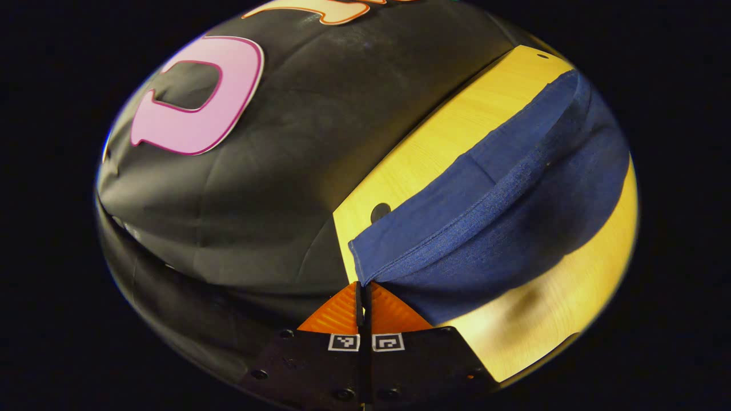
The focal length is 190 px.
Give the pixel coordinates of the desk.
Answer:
(457, 131)

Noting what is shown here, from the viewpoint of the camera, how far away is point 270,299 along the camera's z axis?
54.5 cm

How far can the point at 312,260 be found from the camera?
2.221 ft
